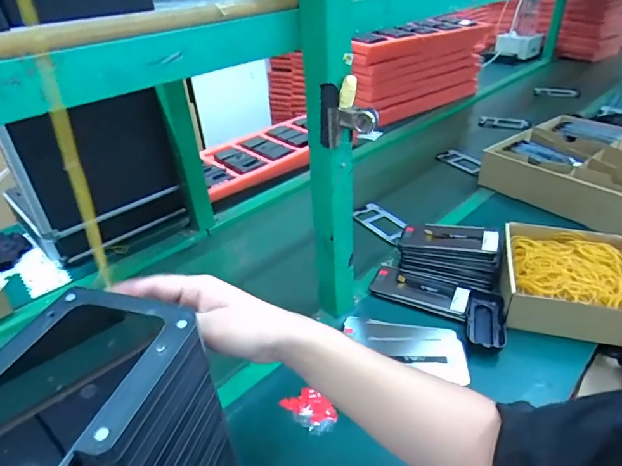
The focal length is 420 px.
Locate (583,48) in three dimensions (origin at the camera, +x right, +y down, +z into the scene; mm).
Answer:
(1518, -1031, 2341)

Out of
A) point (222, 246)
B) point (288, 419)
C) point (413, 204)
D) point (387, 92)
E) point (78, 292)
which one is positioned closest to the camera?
point (78, 292)

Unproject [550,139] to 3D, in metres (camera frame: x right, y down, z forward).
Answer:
(0.573, -0.224, 1.003)

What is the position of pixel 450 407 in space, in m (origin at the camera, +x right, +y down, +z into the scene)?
(0.126, 0.157, 0.378)

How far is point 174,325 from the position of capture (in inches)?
10.70

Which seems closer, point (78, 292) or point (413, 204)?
point (78, 292)

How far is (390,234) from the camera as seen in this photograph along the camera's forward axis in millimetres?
892

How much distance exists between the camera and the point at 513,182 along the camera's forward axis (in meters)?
0.960

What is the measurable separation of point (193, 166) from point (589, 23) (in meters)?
2.499

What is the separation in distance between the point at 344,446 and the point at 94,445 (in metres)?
0.358

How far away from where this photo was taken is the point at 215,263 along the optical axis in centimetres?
87.1

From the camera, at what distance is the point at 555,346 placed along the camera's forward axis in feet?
2.013

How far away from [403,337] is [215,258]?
0.439 meters

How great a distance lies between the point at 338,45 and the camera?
447 mm

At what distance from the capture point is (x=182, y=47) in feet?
1.192

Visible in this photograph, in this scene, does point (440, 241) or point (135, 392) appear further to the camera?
point (440, 241)

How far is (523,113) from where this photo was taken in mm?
1913

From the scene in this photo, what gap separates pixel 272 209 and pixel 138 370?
0.733m

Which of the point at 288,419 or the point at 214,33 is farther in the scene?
the point at 288,419

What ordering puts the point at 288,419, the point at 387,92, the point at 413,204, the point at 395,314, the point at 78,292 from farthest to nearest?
1. the point at 387,92
2. the point at 413,204
3. the point at 395,314
4. the point at 288,419
5. the point at 78,292

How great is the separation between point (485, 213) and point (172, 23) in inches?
31.40

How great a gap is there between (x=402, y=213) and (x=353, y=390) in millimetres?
818

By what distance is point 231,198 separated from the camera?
102.4 cm
